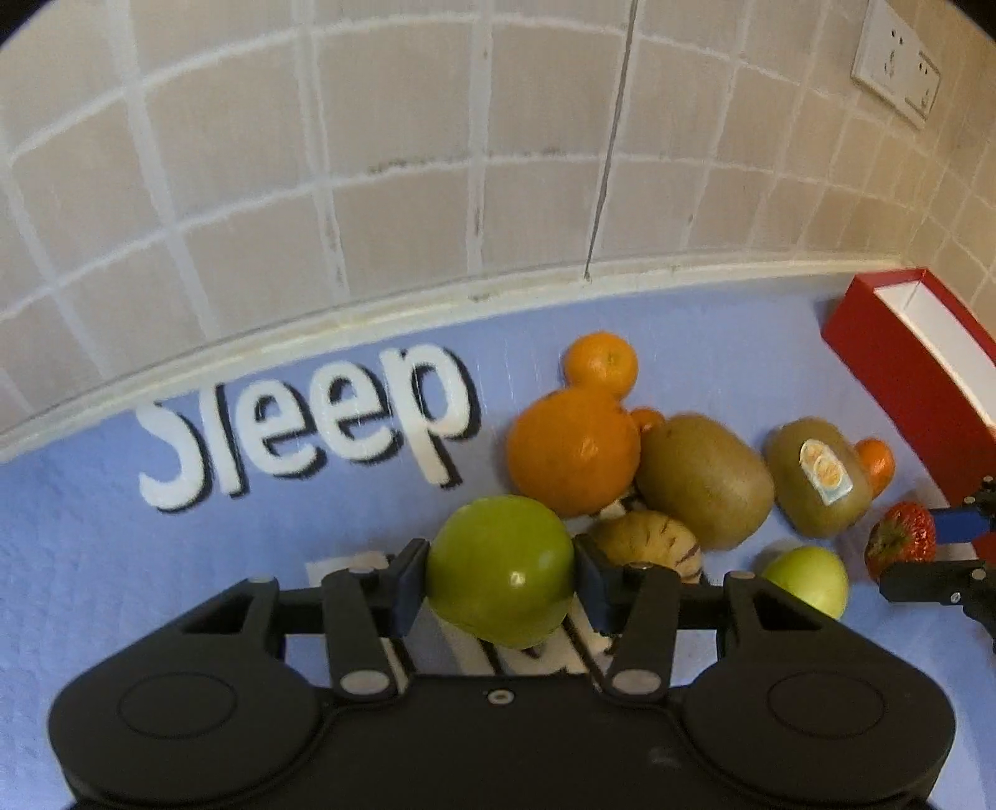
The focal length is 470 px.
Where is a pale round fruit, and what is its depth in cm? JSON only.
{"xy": [810, 572], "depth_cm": 15.9}
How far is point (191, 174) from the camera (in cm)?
14.3
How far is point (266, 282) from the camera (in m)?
0.203
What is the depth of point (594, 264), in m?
0.276
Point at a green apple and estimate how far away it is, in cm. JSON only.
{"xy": [499, 569], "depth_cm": 12.3}
